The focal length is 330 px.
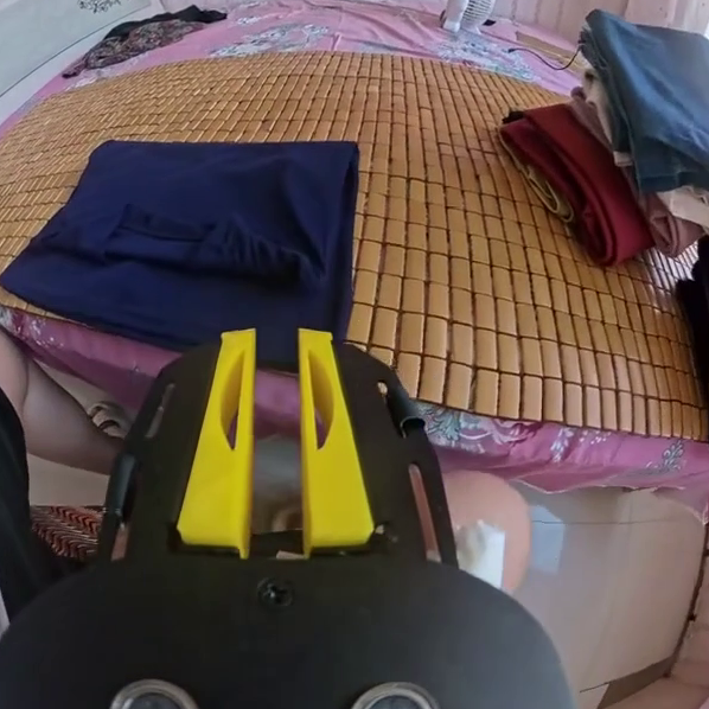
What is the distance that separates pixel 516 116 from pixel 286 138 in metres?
0.371

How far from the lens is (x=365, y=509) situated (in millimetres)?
66

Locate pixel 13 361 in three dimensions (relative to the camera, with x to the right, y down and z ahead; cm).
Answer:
(-48.3, 2.0, 30.9)

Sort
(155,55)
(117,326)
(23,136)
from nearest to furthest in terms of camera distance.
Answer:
(117,326)
(23,136)
(155,55)

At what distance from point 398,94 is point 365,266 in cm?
43.7

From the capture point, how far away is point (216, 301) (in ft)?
0.948

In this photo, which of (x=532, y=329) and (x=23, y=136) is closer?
(x=532, y=329)

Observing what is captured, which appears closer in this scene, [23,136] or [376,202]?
[376,202]

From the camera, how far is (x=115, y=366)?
12.21 inches

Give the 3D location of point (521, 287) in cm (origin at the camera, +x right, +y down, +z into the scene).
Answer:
(18.1, -6.7, 33.6)

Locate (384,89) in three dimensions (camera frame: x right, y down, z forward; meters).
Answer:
(0.084, -0.496, 0.516)

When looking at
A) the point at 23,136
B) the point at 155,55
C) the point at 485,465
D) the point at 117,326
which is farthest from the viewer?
the point at 155,55

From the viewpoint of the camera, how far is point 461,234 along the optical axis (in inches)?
14.11

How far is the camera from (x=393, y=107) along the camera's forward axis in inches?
19.14

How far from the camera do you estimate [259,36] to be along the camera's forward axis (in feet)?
2.328

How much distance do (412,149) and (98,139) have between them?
1.974ft

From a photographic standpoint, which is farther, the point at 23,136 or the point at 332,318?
the point at 23,136

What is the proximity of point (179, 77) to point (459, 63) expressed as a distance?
0.705 metres

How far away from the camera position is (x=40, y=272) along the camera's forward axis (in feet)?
0.953

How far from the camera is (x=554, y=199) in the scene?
1.253 feet

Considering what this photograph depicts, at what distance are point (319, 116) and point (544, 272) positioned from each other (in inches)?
16.51

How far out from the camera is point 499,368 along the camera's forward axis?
11.70 inches

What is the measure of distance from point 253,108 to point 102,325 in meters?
0.475
